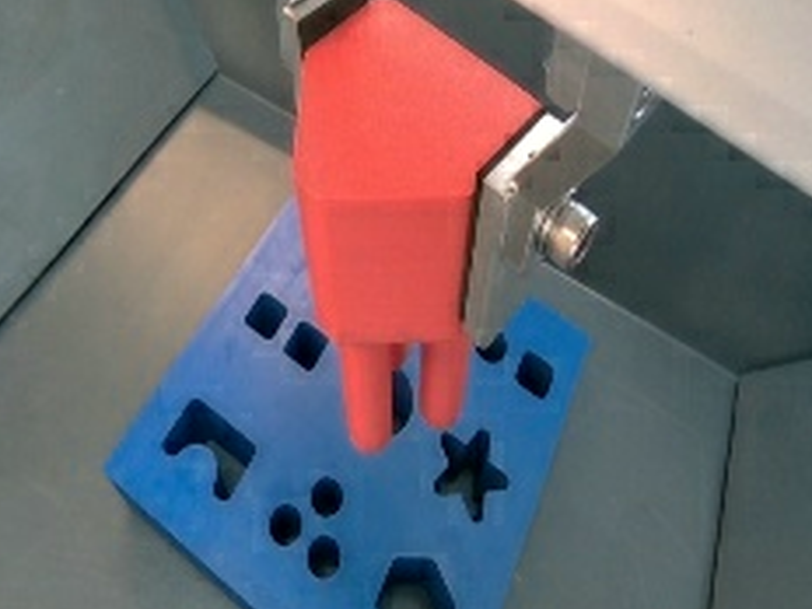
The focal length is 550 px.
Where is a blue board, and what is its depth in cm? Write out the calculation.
Position in the image: (386, 572)
Edge pixels: (147, 404), (518, 551)
Size in the image = √((518 - 147)² + (551 - 404)²) = 399 px
Real size ≈ 23.4 cm
Distance = focal length × real size / size in the image = 550 × 23.4 / 399 = 32.3 cm
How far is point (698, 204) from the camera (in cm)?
39.0
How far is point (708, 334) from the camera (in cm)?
43.0
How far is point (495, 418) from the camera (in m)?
0.350
